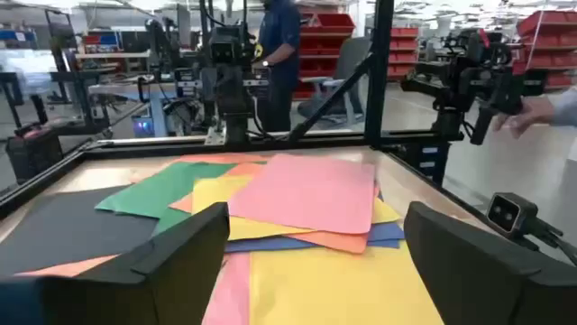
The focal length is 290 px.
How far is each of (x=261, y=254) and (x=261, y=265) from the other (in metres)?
0.022

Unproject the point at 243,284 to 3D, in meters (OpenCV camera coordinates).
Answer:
(-0.053, 0.135, 0.330)

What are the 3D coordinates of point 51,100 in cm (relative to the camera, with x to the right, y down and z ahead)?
(-298.5, -80.9, 360.5)

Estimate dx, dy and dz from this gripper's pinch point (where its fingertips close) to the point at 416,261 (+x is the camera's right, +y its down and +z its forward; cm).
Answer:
(3.2, 1.3, -1.3)

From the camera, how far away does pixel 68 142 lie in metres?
3.498

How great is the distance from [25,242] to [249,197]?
0.321 metres

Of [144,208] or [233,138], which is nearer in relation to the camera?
[144,208]

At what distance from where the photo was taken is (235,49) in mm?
588

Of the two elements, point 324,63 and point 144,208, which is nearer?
point 144,208

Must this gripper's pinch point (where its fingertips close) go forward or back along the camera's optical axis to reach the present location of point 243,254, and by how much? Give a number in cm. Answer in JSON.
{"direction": "forward", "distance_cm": 27.0}

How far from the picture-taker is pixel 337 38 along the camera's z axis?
467.9 centimetres

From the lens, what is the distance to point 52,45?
3.408 meters

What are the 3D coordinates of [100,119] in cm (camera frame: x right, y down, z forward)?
(-249.4, -60.1, 379.4)

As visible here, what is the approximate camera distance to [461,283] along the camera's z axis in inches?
2.97

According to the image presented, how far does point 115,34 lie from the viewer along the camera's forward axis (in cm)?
401.8

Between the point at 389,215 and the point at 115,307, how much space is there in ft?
1.511

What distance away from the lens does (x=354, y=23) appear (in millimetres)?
4745

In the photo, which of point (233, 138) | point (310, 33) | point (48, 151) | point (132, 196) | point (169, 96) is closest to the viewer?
point (132, 196)

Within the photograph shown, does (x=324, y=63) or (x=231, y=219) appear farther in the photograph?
(x=324, y=63)

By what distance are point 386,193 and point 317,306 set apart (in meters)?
0.302

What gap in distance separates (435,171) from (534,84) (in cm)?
33.7

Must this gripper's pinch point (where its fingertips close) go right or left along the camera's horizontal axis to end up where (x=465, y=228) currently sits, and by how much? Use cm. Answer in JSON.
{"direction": "right", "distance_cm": 3.9}

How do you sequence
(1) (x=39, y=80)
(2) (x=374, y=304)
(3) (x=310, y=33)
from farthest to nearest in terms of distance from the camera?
(3) (x=310, y=33)
(1) (x=39, y=80)
(2) (x=374, y=304)

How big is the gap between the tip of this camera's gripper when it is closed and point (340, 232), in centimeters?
32.6

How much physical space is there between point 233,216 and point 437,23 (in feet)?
15.490

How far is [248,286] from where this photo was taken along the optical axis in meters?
0.329

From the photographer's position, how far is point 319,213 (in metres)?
0.469
